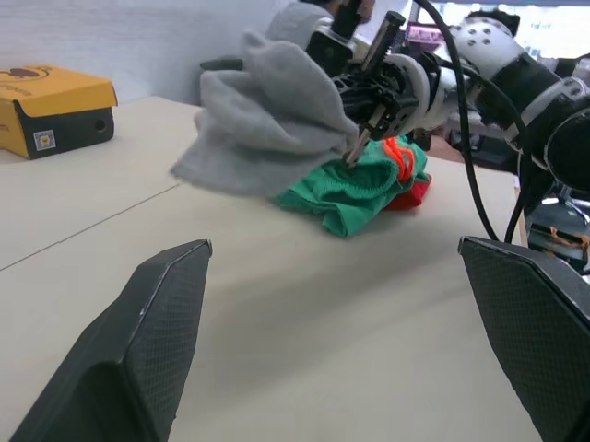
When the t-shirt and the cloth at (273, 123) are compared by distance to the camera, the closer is the cloth.
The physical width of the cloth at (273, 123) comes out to 0.091 m.
